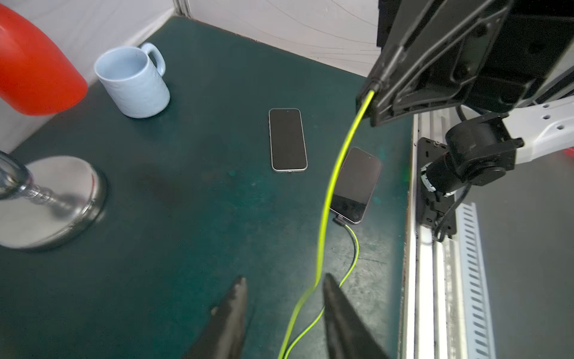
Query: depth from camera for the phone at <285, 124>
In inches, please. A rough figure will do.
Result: 18 in
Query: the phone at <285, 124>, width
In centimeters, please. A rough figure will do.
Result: 7 cm
